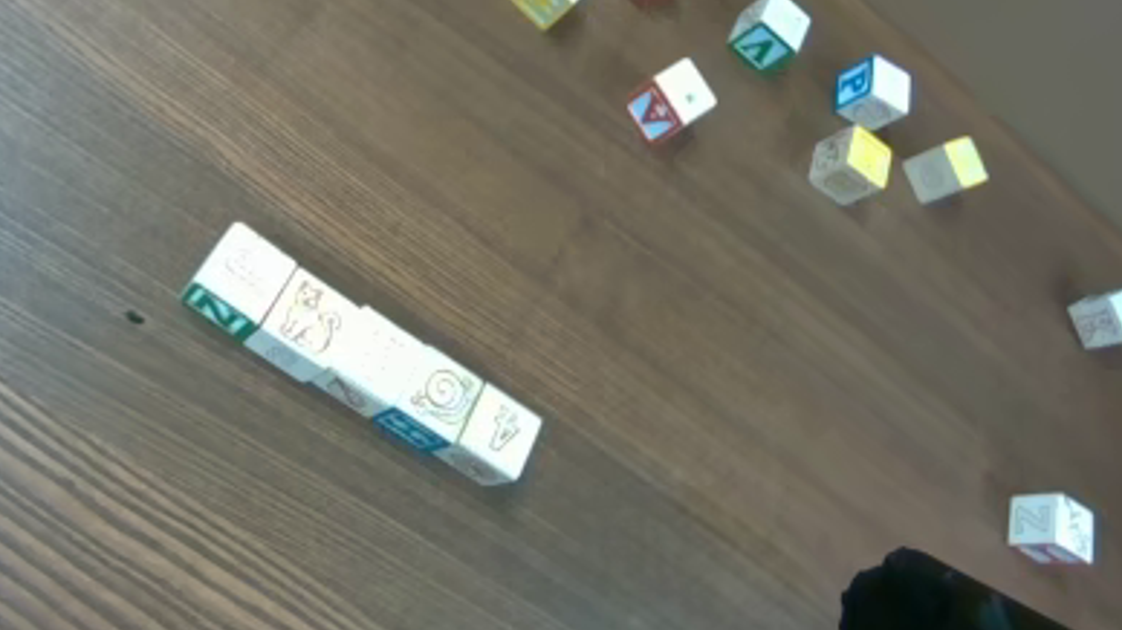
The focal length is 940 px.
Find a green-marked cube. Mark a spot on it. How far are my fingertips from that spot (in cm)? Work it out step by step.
Where the fingertips would meet: pixel (413, 600), depth ≈ 9.5 cm
Green-marked cube: pixel (770, 24), depth ≈ 52.9 cm
Ahead = object depth − fingertip depth = 52.9 − 9.5 = 43.4 cm
Right of the fingertips ≈ 19.7 cm
Down from the fingertips ≈ -17.2 cm
Distance = √(ahead² + right² + down²) = √(43.4² + 19.7² + (-17.2)²) = 50.7 cm
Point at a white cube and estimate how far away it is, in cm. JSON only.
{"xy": [1051, 521], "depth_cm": 51.6}
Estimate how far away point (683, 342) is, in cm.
47.1
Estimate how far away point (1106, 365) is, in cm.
61.8
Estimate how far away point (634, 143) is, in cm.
49.6
